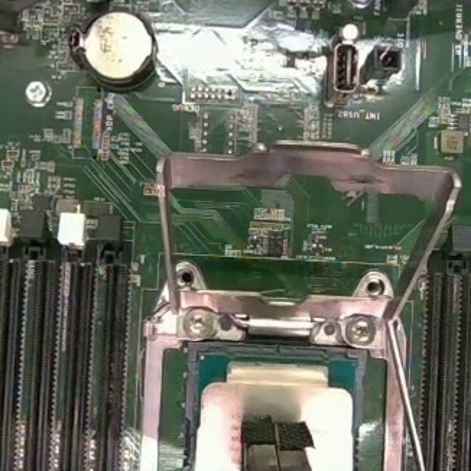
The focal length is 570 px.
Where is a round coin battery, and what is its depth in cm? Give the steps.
Pixel: (114, 48)
Endpoints: (71, 51), (156, 51)
Span in the image = 156 - 71 = 85 px
True span ~ 2.5 cm
Depth = focal length * true span / span in the image = 570 * 2.5 / 85 = 16.8 cm
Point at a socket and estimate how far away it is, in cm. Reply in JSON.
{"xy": [166, 406], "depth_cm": 16.6}
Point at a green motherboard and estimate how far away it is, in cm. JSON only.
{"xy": [213, 91], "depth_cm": 17.2}
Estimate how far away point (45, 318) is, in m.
0.17
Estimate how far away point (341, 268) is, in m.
0.17
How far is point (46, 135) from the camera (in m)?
0.17
